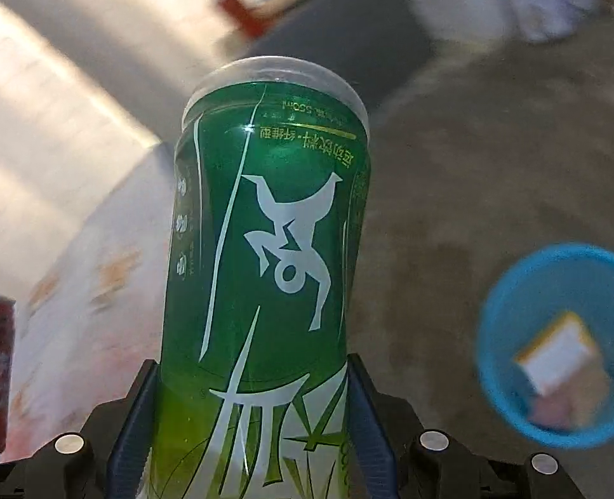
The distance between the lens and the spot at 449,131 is 92.9cm.
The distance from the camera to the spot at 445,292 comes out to 70.7cm.
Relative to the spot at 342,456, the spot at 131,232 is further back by 41.2cm.
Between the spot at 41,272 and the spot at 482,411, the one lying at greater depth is the spot at 41,272.
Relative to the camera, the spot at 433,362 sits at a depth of 64.5cm.
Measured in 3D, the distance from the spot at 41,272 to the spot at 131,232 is 111.1cm.
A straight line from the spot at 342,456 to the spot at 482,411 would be 56.8cm long.
